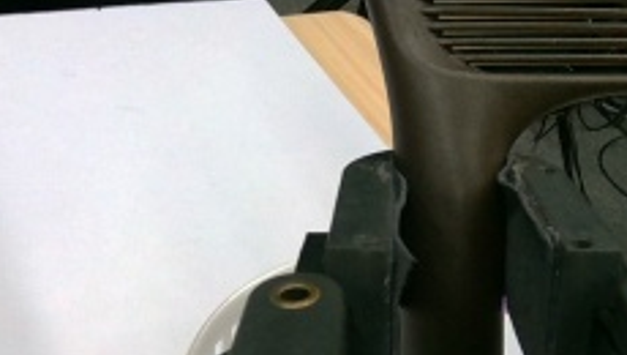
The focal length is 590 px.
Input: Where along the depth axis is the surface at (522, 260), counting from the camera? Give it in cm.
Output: 8.2 cm
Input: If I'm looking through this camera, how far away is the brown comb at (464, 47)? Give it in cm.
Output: 9.4 cm
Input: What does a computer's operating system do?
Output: It manages the computer's hardware and lets other programs run.
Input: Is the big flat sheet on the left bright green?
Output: No, it's white.
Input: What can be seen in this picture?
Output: A dark gripper holds a dark brown comb-like object by its handle, with a large white sheet and a bit of light wood behind it.
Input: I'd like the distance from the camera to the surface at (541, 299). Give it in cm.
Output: 7.4 cm
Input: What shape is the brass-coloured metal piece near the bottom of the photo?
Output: A round ring
